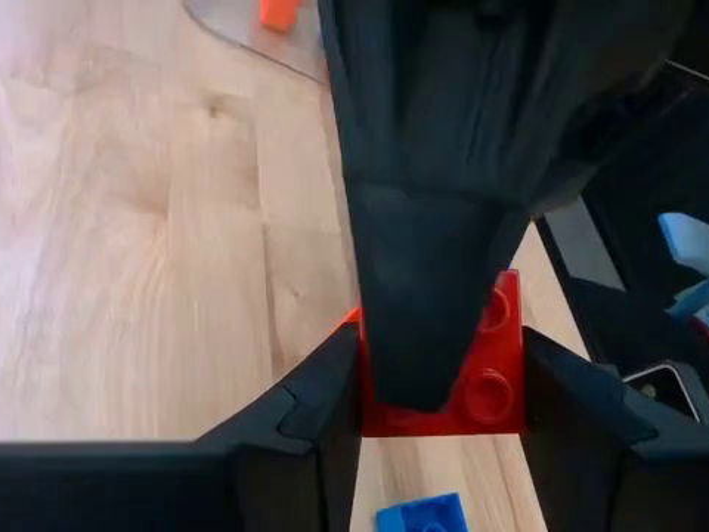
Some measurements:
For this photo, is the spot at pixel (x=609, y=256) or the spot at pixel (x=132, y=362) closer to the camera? the spot at pixel (x=132, y=362)
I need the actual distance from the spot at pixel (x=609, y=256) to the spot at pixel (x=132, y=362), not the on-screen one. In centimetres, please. About 217.2 centimetres, straight-line.
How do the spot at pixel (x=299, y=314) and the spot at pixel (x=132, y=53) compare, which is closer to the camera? The spot at pixel (x=299, y=314) is nearer the lens.
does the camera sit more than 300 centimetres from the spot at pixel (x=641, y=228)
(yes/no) No.
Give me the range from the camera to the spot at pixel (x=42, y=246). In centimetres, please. Depth: 20.7 centimetres.
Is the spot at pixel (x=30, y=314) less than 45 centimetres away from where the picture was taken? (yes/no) Yes.
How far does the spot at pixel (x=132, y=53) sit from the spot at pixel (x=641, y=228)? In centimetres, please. That's roughly 209.0 centimetres.
